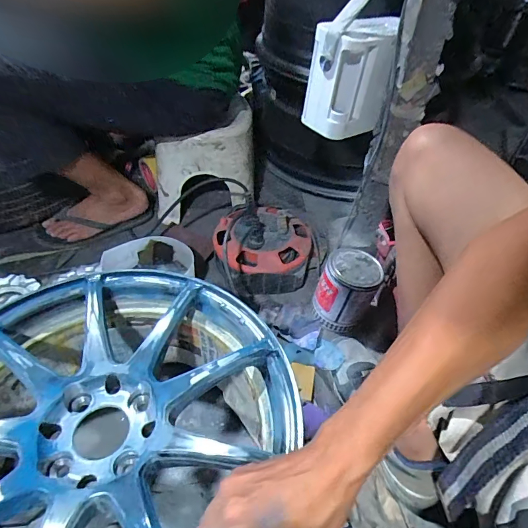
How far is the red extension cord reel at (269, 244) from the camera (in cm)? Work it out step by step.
Opposite edges: (213, 249), (314, 249)
Actual span ≈ 21.7 cm
Apparent span = 314 - 213 = 101 px
Focal length ≈ 380 px
Depth = focal length * actual span / apparent span = 380 * 21.7 / 101 = 81.6 cm
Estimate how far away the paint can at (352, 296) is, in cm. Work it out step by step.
Opposite edges: (365, 251), (324, 327)
Actual span ≈ 16.7 cm
Apparent span = sqrt((365 - 324)^2 + (327 - 251)^2) = 86 px
Depth = focal length * actual span / apparent span = 380 * 16.7 / 86 = 73.8 cm
